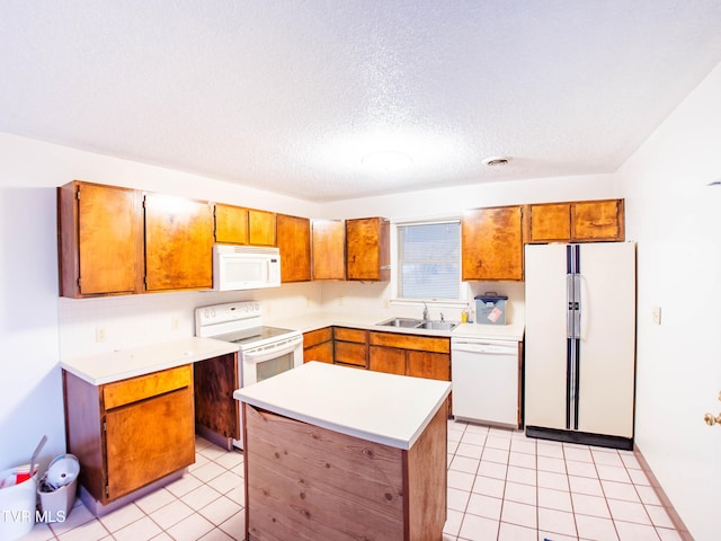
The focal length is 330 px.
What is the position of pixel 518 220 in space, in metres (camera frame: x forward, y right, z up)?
(3.24, 1.53, 0.49)

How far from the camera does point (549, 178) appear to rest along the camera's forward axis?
11.1ft

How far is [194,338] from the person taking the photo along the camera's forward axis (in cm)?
299

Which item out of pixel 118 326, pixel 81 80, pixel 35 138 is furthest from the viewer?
pixel 118 326

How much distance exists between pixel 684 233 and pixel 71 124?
3558 millimetres

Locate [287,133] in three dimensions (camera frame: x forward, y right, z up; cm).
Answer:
(218, -47, 89)

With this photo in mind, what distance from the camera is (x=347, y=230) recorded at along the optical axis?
4.10m

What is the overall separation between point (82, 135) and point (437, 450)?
2852 mm

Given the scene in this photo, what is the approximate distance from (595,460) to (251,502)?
2.55 m

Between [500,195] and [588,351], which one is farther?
[500,195]

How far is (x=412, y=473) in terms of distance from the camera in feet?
4.32

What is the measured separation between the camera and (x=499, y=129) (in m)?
2.14

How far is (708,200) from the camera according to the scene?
1.58 metres

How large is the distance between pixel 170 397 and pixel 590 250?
3.42 m

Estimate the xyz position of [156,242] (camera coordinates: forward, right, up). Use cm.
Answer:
(251, -154, 21)

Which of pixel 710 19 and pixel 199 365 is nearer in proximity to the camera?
pixel 710 19

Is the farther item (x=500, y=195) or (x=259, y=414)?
(x=500, y=195)

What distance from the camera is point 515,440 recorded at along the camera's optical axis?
294 centimetres

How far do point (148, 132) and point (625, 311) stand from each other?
3721 millimetres

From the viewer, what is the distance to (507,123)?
206 cm

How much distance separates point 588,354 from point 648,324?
20.6 inches

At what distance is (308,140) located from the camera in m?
2.30

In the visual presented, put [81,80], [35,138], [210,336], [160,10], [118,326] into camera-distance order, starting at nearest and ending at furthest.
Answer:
[160,10]
[81,80]
[35,138]
[118,326]
[210,336]
